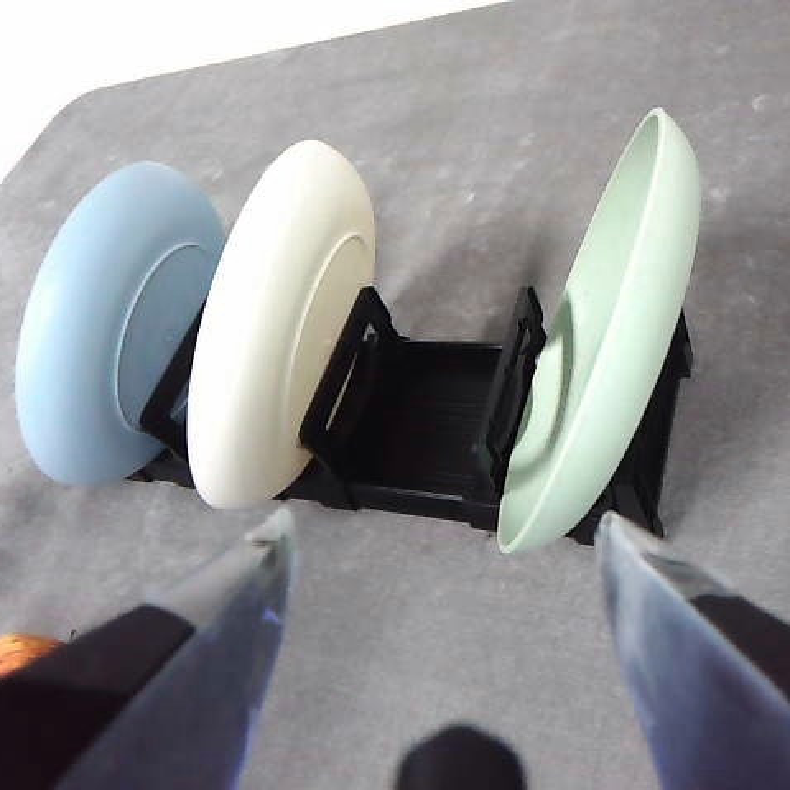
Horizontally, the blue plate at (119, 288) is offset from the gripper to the left.
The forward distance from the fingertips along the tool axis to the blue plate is twenty-eight centimetres.
